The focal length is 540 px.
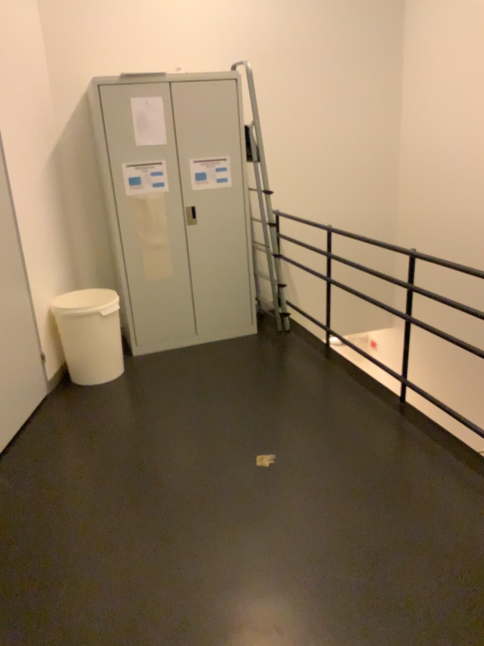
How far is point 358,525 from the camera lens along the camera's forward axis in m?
2.18

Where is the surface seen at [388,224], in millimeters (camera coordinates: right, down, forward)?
(1354, -839, 4969)

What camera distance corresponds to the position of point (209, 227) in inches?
156

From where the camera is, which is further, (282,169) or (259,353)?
(282,169)

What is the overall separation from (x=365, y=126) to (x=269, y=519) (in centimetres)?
360

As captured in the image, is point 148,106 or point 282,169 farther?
point 282,169

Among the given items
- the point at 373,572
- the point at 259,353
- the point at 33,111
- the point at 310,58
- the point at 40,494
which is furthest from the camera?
the point at 310,58

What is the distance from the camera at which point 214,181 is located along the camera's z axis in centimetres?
387

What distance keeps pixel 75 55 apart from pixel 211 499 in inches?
124

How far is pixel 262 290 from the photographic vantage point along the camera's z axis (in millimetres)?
4262

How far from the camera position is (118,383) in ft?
11.9

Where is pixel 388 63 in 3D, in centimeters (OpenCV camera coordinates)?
(124, -213, 457)

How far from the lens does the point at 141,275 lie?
3.87m

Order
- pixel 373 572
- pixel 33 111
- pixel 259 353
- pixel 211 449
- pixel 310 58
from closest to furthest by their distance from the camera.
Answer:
pixel 373 572, pixel 211 449, pixel 33 111, pixel 259 353, pixel 310 58

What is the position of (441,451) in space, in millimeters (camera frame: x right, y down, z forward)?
(977, 662, 2639)

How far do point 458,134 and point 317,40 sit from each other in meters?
1.35

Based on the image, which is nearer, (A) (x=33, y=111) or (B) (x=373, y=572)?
(B) (x=373, y=572)

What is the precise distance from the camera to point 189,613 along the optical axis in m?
1.83

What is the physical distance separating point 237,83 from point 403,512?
115 inches

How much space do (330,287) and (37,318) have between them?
1.97m

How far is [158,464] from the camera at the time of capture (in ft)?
8.78

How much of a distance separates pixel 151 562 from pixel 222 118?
289 cm

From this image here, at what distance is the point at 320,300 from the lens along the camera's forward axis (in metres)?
4.01
